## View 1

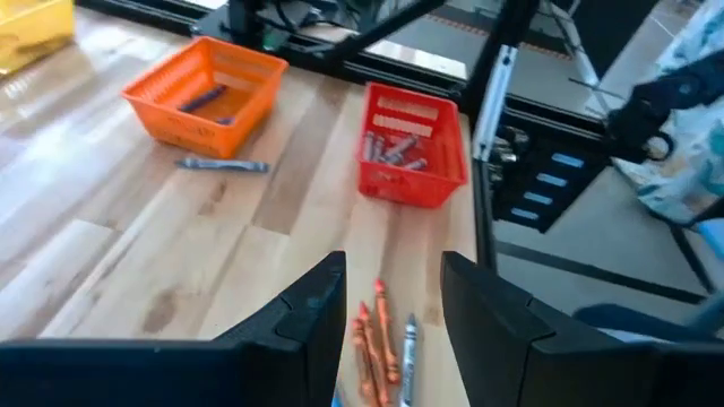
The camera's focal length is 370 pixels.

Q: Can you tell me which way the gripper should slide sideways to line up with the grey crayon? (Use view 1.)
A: left
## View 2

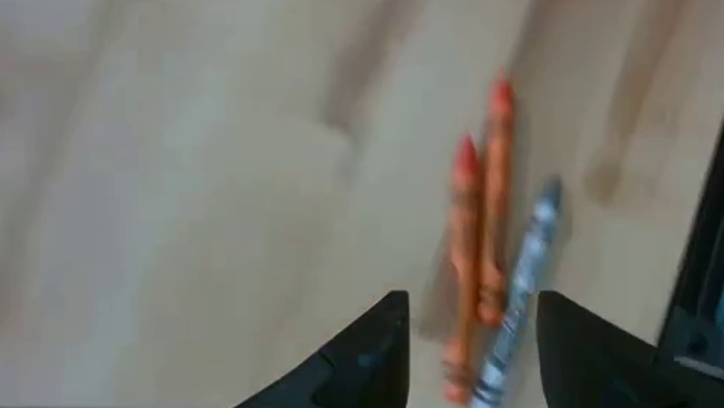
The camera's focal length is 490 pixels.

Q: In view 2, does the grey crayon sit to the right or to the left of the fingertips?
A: right
